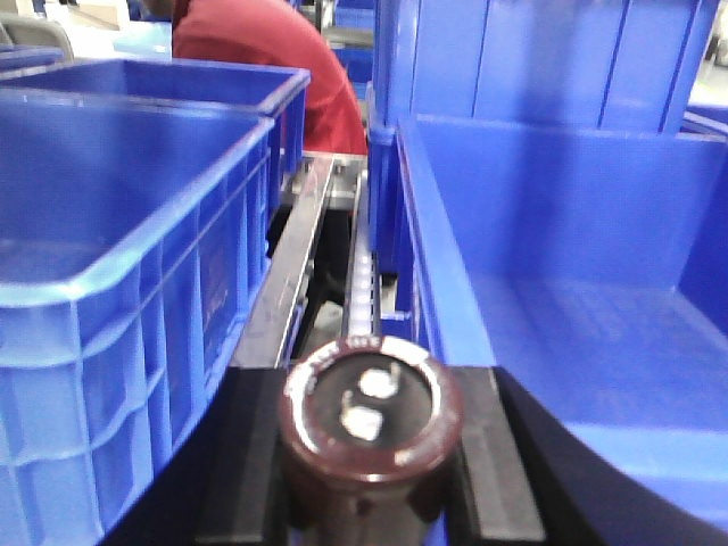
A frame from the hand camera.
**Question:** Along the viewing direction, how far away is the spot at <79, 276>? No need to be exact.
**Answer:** Maybe 22 cm.

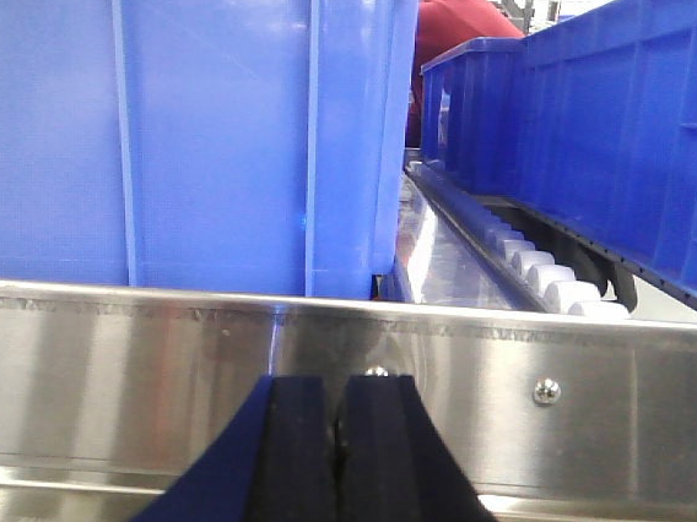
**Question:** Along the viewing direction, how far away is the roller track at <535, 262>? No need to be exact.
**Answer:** Maybe 40 cm.

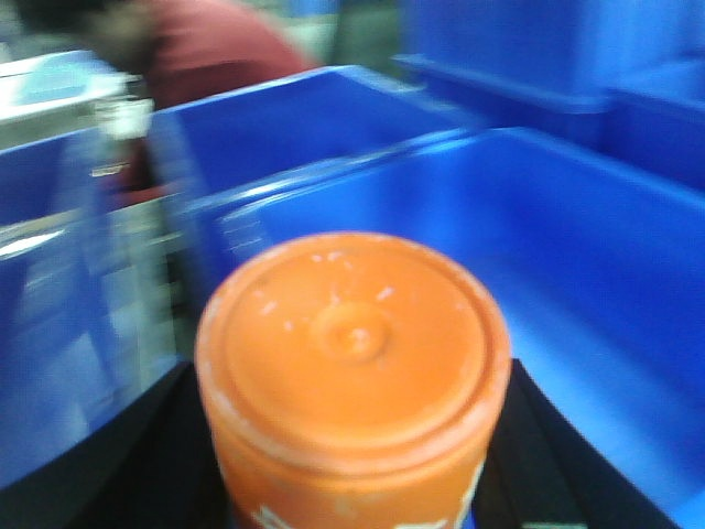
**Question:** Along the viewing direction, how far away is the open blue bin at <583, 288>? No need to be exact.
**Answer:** Maybe 55 cm.

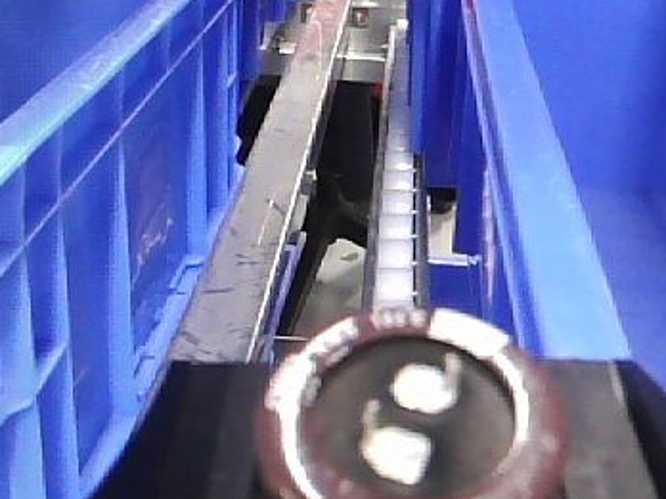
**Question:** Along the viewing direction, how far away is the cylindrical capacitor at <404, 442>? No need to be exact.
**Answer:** Maybe 9 cm.

